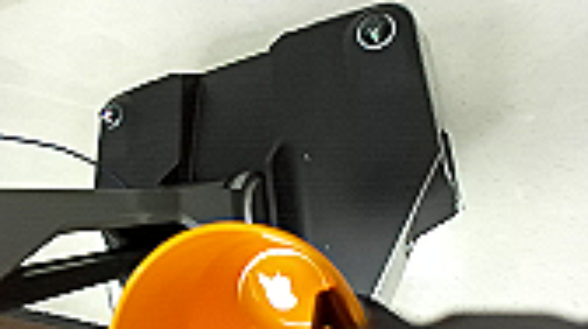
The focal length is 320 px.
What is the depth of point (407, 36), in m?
0.439
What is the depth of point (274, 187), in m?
0.428
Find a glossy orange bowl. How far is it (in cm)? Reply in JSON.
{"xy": [236, 281], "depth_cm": 16.8}
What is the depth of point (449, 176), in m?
0.406
